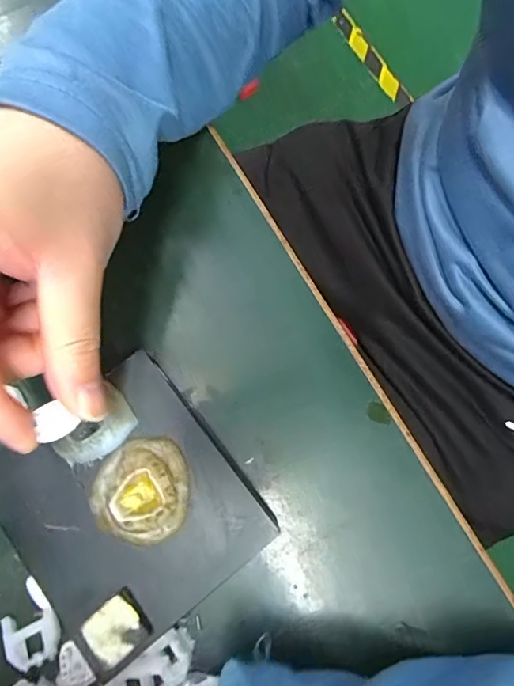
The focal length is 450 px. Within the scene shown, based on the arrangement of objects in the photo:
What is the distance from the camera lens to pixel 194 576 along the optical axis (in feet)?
0.626

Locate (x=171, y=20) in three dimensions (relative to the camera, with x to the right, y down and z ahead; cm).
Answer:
(-3.9, -14.7, 20.9)

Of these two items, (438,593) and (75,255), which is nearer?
(75,255)

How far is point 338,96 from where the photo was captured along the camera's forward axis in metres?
1.203

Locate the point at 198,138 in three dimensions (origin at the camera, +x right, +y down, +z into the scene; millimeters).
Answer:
(-33, -114, 255)

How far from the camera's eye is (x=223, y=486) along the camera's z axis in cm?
20.0

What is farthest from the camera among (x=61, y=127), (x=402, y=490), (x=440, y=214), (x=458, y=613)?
(x=440, y=214)

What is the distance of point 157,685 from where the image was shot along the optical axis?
198 mm

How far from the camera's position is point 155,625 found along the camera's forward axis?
0.185 meters

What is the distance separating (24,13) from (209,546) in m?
0.322

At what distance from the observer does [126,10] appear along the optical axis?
0.647 feet

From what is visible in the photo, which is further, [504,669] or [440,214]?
[440,214]

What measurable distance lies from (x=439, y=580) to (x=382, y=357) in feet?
0.889

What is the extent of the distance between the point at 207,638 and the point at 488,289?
0.288 meters

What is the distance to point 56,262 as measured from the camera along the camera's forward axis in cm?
16.3

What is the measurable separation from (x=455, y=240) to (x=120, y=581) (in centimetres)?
30.8

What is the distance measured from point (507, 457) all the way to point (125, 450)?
35.4cm

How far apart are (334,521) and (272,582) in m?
0.040

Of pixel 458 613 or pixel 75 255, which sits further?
pixel 458 613

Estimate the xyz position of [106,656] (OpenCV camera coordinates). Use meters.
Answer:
(-0.057, 0.120, 0.174)

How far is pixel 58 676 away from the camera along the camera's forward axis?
0.195 metres

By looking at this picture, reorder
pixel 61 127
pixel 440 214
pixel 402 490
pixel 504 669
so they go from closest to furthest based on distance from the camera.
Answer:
pixel 61 127 → pixel 504 669 → pixel 402 490 → pixel 440 214

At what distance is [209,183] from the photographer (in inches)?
10.23
